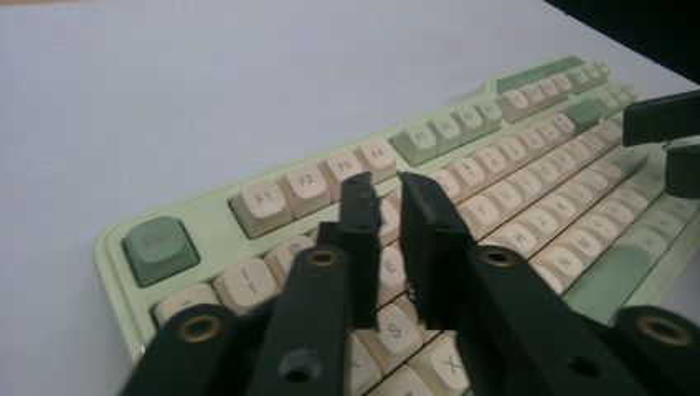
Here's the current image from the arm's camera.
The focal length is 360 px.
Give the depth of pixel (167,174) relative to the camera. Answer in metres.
Around 0.180 metres.

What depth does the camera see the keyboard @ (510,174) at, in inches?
Roughly 7.4 inches from the viewpoint.

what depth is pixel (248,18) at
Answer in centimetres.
I'd say 29.5 centimetres.

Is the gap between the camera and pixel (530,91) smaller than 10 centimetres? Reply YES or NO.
NO

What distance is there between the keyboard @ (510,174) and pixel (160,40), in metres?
Looks like 0.249 metres.

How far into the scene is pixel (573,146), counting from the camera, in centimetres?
That's 21.0 centimetres.

